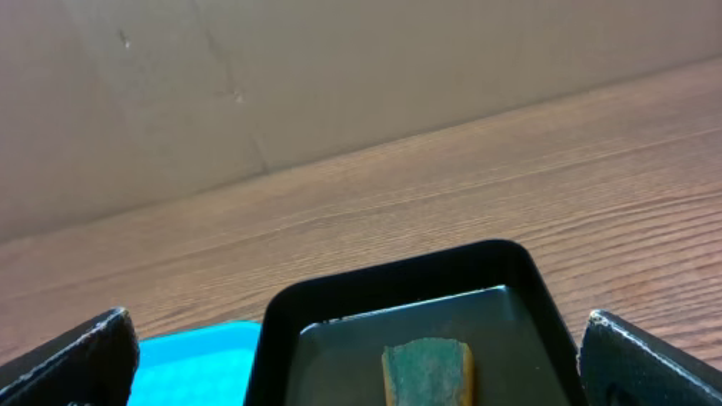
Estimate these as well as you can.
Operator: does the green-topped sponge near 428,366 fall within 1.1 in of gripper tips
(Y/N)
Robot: N
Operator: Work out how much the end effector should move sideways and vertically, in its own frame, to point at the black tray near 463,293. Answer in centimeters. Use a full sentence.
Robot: Aligning the claw with the black tray near 463,293 in the end effector's frame takes 8 cm right and 16 cm down.
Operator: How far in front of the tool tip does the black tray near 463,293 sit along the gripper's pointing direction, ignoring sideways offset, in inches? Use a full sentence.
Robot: In the pointing direction, the distance still to close between the jaws and the black tray near 463,293 is 8 in.
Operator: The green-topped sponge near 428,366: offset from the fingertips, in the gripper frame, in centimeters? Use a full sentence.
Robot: The hand-frame displacement from the fingertips to the green-topped sponge near 428,366 is 2 cm right, 5 cm down and 4 cm forward.
